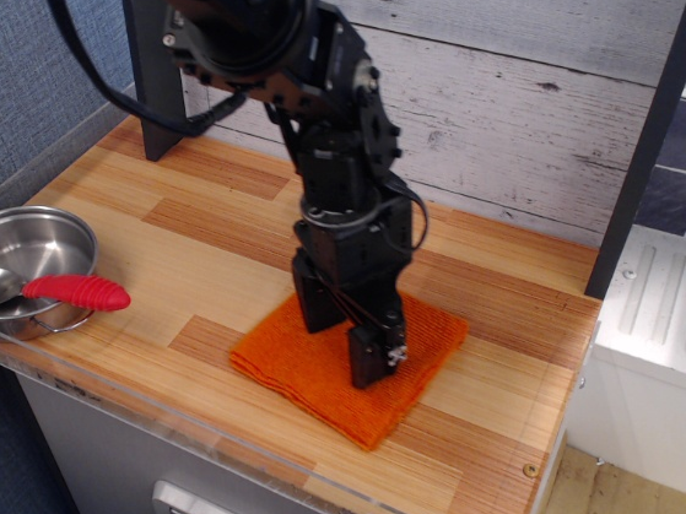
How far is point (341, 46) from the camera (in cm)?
29.3
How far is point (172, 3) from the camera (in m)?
0.24
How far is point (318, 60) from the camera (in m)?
0.29
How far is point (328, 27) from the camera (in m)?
0.29
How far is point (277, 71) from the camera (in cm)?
26.8
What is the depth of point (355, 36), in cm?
30.4
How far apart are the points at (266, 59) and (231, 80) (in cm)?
4.3
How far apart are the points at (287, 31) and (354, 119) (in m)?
0.08
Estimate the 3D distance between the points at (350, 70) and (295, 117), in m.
0.03
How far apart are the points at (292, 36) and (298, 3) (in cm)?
1.1
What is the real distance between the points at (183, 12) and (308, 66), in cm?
5.6
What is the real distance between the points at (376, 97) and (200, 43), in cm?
9.3
